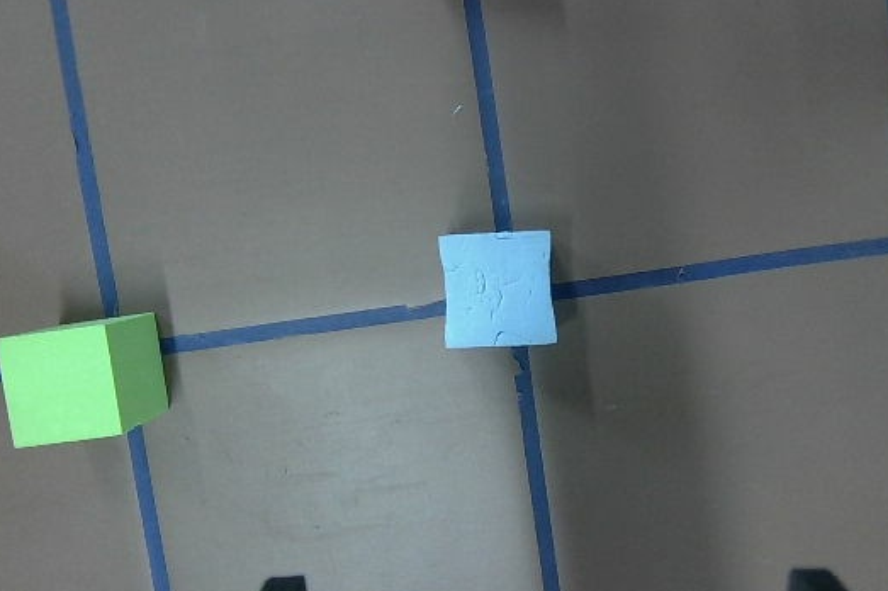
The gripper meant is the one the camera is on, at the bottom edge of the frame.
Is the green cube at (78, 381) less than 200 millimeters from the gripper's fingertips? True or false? False.
